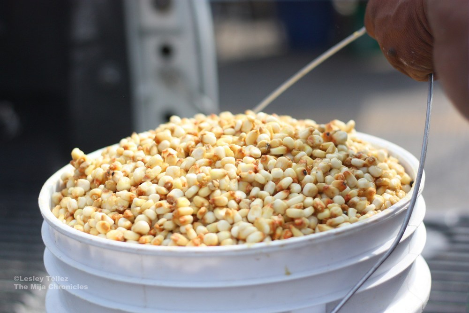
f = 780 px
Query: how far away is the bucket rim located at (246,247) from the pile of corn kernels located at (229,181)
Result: roughly 3.3 inches
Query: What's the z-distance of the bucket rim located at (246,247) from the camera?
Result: 21.6 inches or so.
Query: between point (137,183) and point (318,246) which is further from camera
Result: Point (137,183), I'd say.
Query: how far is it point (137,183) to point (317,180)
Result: The distance is about 5.8 inches.
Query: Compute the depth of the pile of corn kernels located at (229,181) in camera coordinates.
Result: Maybe 24.4 inches.
